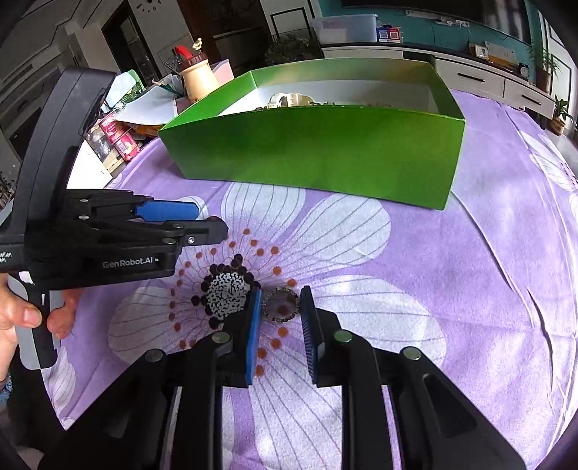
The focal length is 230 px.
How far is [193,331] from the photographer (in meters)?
0.132

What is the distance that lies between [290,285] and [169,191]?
205 mm

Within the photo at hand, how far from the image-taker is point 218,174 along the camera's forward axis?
0.221m

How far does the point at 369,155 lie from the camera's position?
136mm

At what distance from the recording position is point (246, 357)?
0.232 feet

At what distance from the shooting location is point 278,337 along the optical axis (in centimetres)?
11.9

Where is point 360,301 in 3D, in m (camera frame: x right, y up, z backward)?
(0.041, -0.038, -0.121)

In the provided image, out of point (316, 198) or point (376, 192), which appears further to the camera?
point (316, 198)

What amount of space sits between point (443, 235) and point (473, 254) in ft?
0.085

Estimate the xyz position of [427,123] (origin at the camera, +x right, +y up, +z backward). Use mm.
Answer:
(77, 61, -98)

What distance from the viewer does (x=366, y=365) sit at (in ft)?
0.202

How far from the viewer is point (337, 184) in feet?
0.560

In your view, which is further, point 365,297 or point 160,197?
point 160,197

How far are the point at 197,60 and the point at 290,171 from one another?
335 millimetres

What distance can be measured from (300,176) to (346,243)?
68 millimetres

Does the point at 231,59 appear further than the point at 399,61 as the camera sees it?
Yes

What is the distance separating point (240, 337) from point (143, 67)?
424.1 cm

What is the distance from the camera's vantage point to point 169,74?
411 millimetres

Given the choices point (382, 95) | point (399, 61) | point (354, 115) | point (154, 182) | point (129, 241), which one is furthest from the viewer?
point (154, 182)

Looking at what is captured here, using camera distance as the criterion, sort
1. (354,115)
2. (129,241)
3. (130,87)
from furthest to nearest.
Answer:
(130,87) > (354,115) > (129,241)

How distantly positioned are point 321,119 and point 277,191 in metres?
0.082

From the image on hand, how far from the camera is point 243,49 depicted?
7.901 feet

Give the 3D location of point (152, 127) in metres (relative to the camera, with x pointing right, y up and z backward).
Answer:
(-0.303, 0.242, -0.402)
